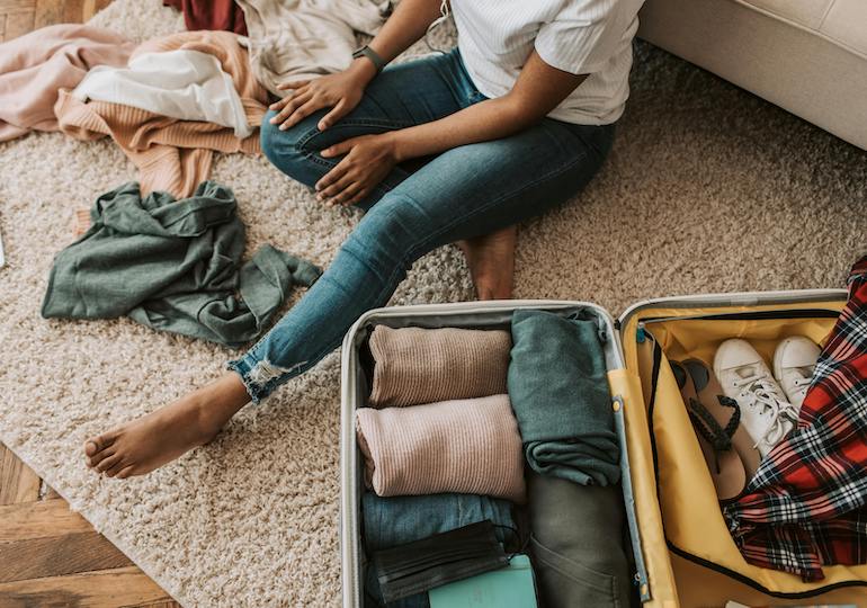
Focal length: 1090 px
Let me know the depth of the white sneaker seen at column 754, row 393. [m] No need to be exact. Answer in JSON.
Answer: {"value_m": 1.8}
